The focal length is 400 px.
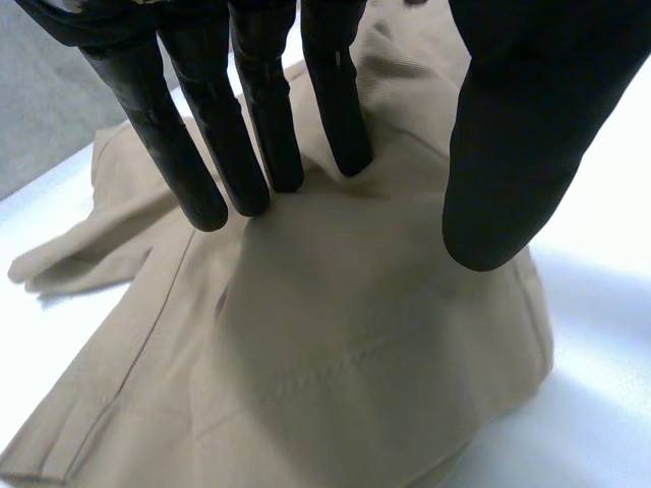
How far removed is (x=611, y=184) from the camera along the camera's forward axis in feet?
0.677

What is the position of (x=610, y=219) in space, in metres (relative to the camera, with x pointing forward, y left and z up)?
(0.193, -0.139, 0.014)

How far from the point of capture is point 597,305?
16.8cm

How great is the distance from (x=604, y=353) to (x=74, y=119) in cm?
82.5

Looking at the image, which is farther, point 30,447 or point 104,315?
point 104,315

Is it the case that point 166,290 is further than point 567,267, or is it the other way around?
point 166,290

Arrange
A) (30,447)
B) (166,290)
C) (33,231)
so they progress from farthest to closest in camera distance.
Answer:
(33,231) > (166,290) > (30,447)

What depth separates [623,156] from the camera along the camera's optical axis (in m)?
0.216

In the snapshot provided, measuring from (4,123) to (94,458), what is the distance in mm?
696

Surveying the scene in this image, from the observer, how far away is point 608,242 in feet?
0.610

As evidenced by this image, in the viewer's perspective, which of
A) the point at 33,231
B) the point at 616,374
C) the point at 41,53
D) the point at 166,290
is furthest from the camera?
the point at 41,53

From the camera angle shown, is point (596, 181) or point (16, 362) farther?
point (16, 362)

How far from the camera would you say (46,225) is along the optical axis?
464 mm

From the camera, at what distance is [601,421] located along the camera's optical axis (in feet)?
0.465

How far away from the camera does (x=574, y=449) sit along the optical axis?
13.8 cm

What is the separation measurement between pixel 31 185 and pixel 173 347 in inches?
25.25

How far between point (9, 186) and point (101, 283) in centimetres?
54.7

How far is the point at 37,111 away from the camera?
2.188ft

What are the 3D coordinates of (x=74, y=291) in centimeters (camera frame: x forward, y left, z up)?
(30.2, 19.2, -3.4)

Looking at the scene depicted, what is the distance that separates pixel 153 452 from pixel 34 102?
721mm

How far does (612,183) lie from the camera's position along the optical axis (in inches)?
8.12

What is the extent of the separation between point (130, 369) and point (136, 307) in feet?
0.127

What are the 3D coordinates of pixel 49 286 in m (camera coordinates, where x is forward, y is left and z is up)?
(0.311, 0.218, -0.031)
